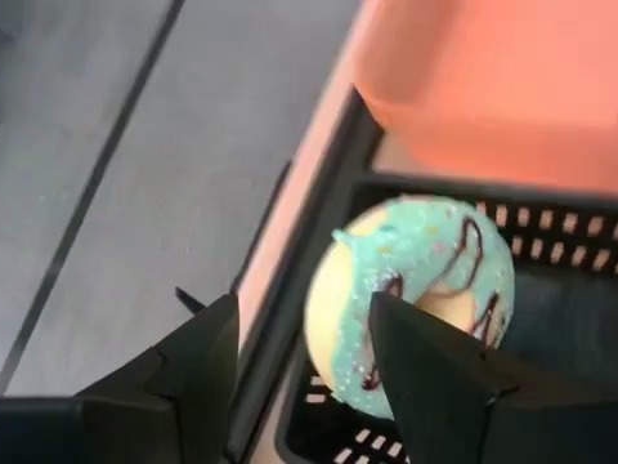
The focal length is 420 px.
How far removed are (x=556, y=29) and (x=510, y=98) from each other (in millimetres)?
40

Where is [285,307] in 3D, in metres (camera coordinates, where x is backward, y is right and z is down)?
(-0.202, -0.012, 0.036)

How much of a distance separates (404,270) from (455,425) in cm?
6.9

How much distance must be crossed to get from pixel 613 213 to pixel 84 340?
1.615 meters

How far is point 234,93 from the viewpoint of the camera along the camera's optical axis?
1.453 m

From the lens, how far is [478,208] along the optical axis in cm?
15.9

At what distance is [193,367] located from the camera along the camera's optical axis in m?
0.064

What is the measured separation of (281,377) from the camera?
0.201m

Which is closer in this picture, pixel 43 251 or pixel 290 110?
pixel 290 110

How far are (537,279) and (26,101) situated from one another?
8.074 feet

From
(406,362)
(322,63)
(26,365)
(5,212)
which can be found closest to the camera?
(406,362)

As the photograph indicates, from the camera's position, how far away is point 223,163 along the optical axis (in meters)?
1.391

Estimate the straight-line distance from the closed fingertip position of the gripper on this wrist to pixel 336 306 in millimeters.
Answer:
27

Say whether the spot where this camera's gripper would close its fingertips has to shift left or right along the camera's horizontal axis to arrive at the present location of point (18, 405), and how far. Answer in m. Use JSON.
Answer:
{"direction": "left", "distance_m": 0.024}

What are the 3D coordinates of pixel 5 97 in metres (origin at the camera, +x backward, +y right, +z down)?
(-2.077, -1.617, -0.720)

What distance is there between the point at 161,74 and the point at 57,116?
0.629 m

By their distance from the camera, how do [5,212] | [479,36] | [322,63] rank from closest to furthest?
[479,36] → [322,63] → [5,212]

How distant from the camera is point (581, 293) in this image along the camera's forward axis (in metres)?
0.176

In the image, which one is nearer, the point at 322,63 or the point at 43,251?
the point at 322,63

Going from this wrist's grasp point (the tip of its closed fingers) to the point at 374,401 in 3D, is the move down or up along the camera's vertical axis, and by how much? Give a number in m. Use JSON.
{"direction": "down", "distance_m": 0.037}

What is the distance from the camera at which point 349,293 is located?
0.439ft

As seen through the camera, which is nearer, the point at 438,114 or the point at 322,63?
the point at 438,114

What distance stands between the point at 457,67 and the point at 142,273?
4.486 ft

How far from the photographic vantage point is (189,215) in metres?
1.386

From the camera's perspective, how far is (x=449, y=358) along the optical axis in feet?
0.234

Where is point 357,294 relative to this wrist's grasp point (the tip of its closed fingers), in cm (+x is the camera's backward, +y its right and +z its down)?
(-2.3, 1.5, -0.1)

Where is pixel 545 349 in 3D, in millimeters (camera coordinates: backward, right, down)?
(-176, 95, 48)
